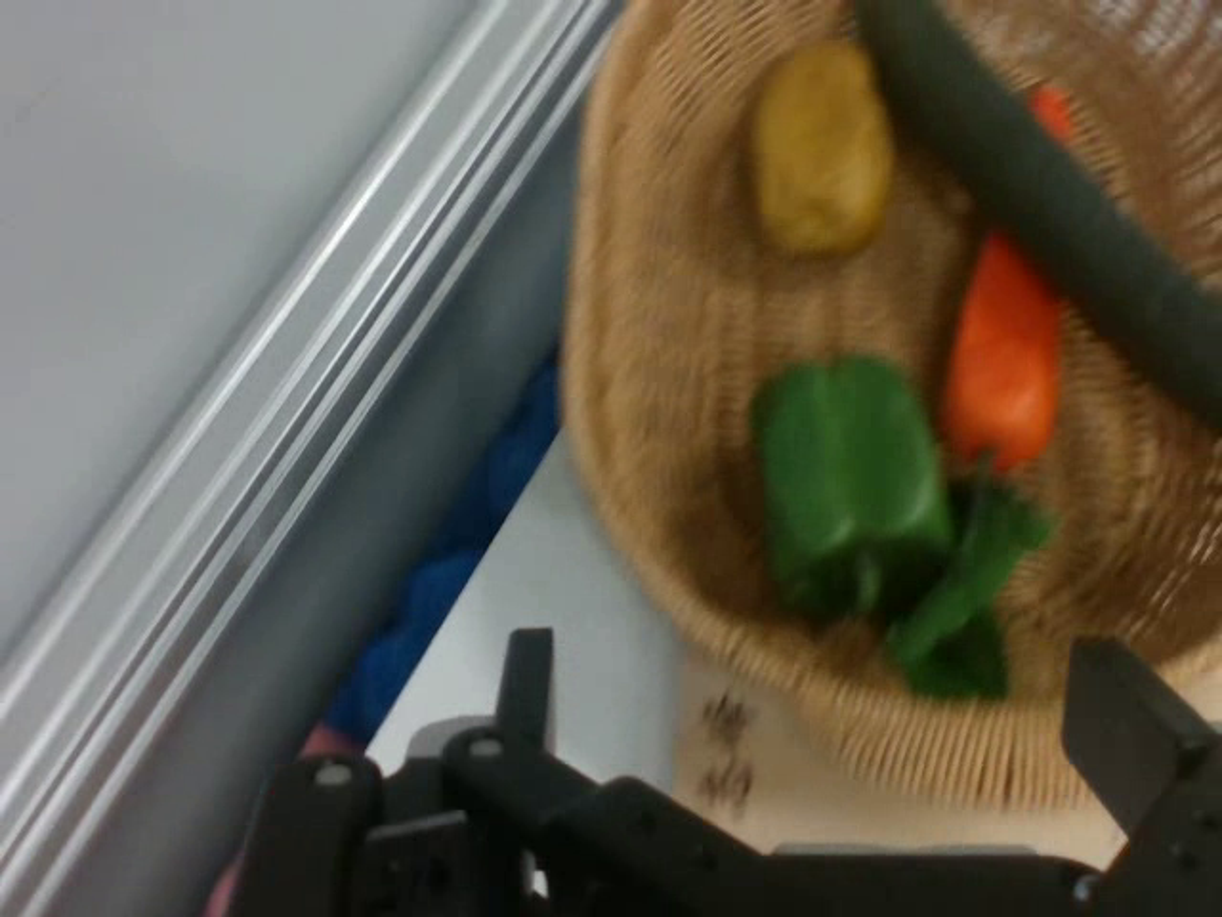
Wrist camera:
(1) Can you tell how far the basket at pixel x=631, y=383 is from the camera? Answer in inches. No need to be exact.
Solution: 18 in.
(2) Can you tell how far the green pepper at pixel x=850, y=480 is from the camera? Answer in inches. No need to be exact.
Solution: 15 in.
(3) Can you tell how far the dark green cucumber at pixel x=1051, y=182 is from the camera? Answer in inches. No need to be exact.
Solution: 17 in.
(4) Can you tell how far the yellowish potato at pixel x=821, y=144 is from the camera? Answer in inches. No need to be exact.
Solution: 18 in.
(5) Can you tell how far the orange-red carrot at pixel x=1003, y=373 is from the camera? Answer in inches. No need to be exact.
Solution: 17 in.
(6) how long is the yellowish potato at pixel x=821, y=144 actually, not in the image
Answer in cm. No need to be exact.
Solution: 9 cm.
